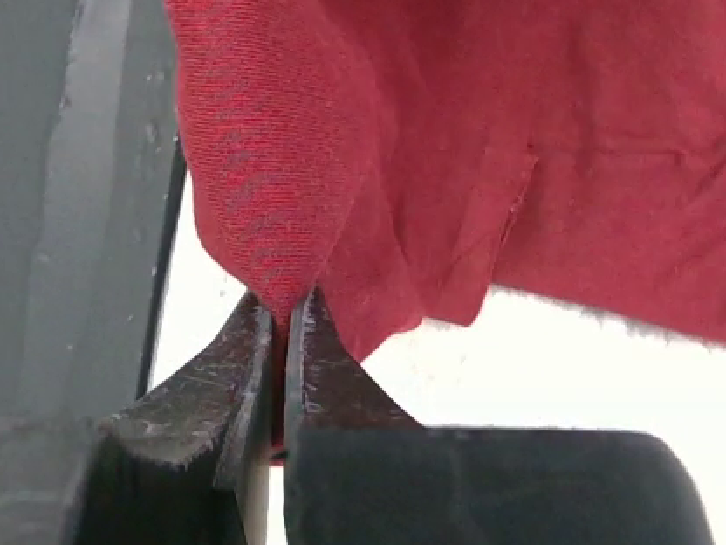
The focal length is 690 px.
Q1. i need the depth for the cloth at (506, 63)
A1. Around 28 cm.

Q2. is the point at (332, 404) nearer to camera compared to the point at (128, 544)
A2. No

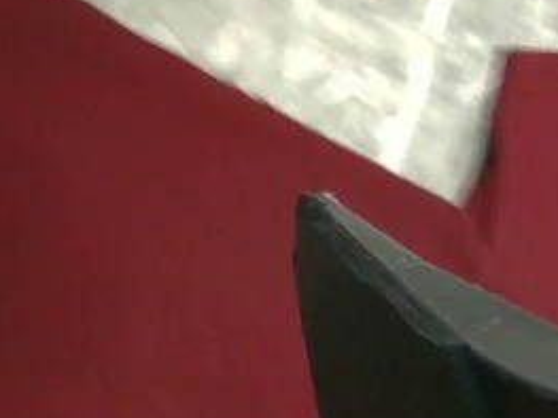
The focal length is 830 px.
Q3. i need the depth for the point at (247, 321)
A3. Around 36 cm.

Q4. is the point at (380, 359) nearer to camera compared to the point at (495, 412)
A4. No

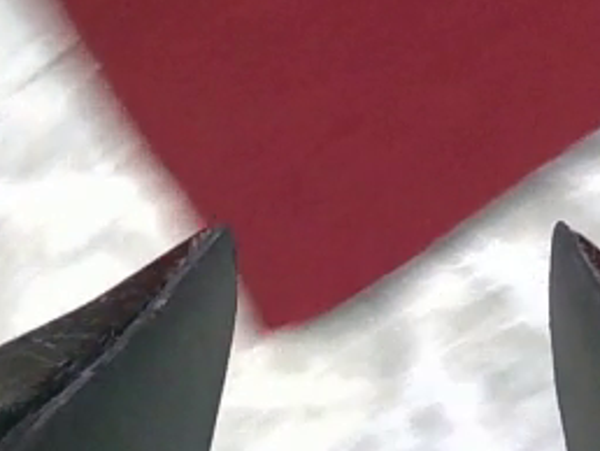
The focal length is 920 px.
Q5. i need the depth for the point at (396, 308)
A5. Around 27 cm.

